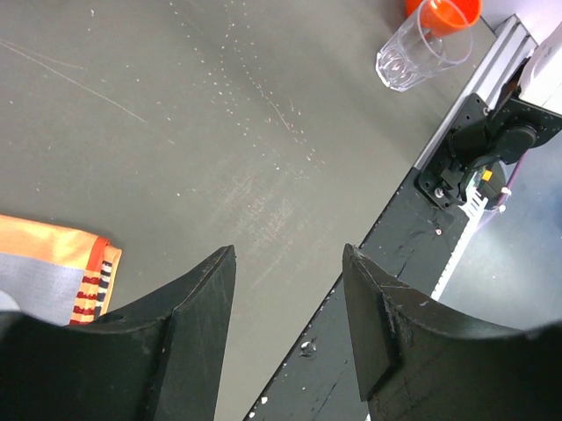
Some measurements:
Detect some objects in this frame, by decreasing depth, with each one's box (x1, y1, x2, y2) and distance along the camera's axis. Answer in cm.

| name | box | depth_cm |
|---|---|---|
| clear glass cup | [376, 0, 472, 92] | 44.6 |
| orange cup | [406, 0, 482, 37] | 42.8 |
| orange striped cloth | [0, 215, 121, 325] | 27.9 |
| white round object | [0, 289, 20, 311] | 27.0 |

